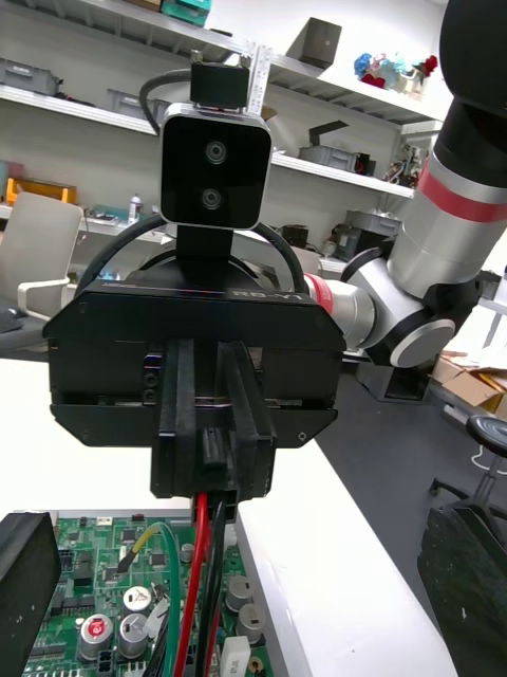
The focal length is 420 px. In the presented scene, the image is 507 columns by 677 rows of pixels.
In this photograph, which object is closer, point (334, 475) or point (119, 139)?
point (334, 475)

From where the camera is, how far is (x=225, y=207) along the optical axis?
17.8 cm

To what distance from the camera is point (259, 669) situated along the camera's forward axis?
0.844 ft

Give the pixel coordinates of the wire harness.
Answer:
(200,538)

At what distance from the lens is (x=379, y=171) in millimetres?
2999

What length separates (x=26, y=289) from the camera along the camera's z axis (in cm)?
155.7

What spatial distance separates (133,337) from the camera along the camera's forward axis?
15.8cm

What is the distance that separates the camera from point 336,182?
10.084ft

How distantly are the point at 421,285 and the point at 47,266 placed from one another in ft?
5.732

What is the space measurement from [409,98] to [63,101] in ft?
6.446

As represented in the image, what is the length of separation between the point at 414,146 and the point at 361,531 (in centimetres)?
295.0

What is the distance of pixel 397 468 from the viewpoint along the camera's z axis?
2.106 meters

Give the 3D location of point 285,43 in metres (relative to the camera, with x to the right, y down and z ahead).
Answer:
(0.218, -1.784, 2.497)

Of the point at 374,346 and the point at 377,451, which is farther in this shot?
the point at 377,451

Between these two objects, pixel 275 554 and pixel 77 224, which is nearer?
pixel 275 554

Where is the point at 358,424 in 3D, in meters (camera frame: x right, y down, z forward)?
(0.651, 0.527, 2.486)

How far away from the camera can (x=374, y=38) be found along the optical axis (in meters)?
2.635

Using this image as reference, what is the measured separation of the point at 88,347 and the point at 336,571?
509mm
